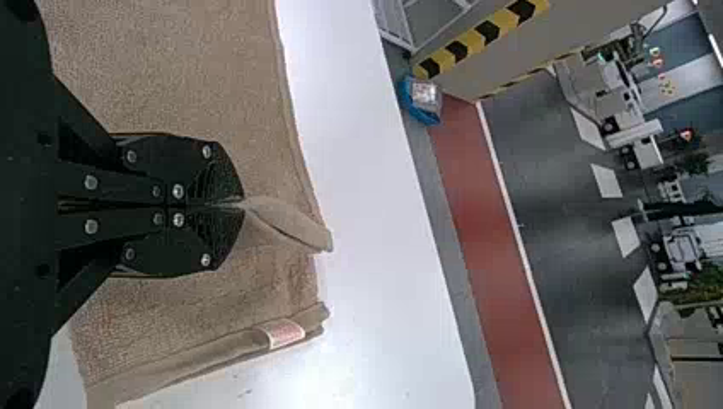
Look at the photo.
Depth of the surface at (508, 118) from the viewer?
354.2 cm
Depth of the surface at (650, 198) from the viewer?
940.2 cm
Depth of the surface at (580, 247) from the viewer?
401.3 cm
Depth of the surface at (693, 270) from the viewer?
712.5 cm
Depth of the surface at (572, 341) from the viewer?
307.5 cm
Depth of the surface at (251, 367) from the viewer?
25.8 cm
